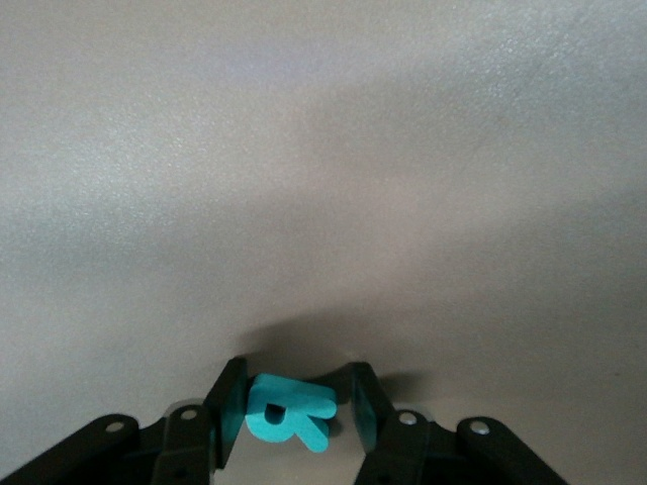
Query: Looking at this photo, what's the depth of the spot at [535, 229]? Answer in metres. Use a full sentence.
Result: Seen from the camera, the spot at [535, 229] lies at a depth of 0.134 meters.
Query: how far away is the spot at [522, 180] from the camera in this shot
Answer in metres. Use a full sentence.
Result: In this image, the depth of the spot at [522, 180] is roughly 0.130 meters.
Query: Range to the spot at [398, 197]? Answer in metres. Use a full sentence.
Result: The z-distance from the camera to the spot at [398, 197] is 0.134 meters.
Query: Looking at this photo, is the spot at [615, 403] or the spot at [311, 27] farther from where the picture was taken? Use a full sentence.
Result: For the spot at [615, 403] versus the spot at [311, 27], the deeper object is the spot at [615, 403].
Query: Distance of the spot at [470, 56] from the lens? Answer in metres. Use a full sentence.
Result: The depth at the spot at [470, 56] is 0.122 meters.
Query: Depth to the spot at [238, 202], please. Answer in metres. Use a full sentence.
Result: The depth at the spot at [238, 202] is 0.138 meters.
